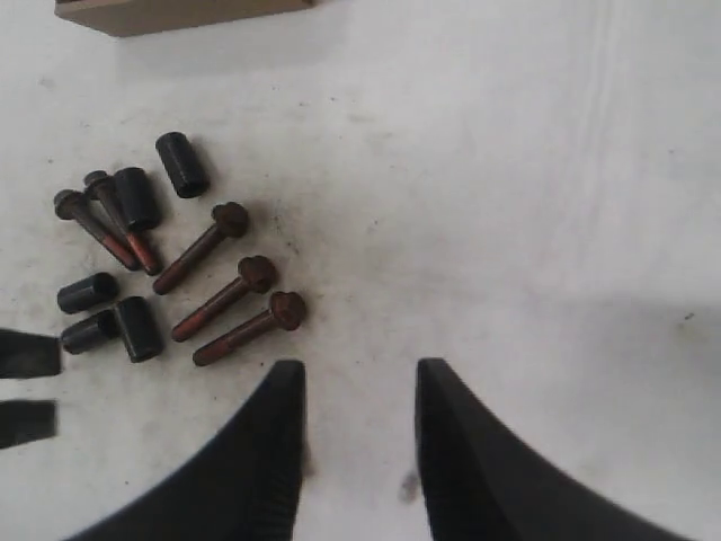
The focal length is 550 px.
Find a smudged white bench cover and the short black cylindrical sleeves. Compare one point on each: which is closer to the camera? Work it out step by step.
Smudged white bench cover: pixel (540, 169), depth ~ 22.5 cm
Short black cylindrical sleeves: pixel (183, 163), depth ~ 30.2 cm
Compare the depths: 22.5 < 30.2
Answer: smudged white bench cover
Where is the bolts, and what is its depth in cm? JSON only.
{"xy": [220, 301], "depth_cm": 28.9}
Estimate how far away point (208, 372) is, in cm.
30.4
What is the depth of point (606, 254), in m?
0.211
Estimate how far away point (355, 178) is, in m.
0.266
